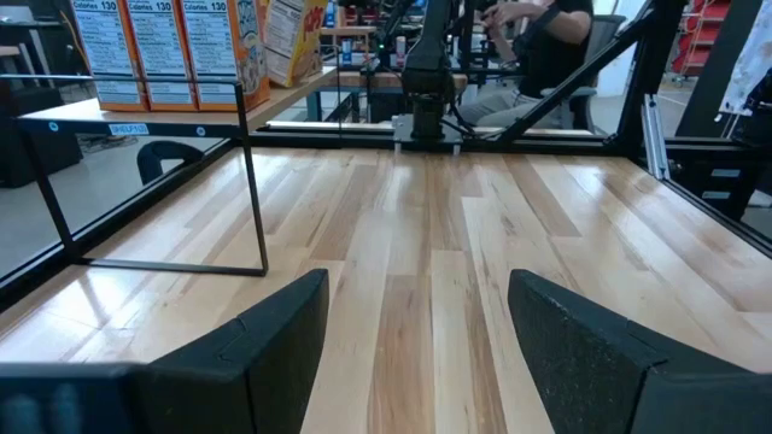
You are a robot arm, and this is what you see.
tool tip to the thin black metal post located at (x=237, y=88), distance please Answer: Something like 0.263 metres.
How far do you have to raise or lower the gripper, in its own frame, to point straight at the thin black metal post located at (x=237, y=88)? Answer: You'd move 0.049 metres up.
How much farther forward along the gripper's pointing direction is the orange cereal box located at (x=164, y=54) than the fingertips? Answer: Still 0.256 metres.
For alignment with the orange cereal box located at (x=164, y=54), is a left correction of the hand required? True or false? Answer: true
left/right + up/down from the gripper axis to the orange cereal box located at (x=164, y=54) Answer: It's 0.199 metres left and 0.075 metres up.
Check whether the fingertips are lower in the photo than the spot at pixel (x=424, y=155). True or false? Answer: True.
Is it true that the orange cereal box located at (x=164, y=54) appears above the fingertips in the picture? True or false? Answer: True.
